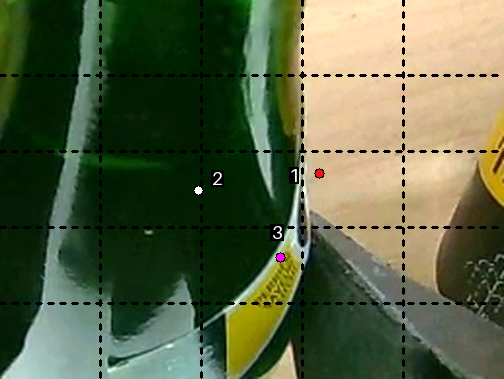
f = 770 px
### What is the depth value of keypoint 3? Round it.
5 in

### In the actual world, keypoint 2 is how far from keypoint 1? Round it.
6 in

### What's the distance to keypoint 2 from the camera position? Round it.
4 in

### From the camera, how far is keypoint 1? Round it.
9 in

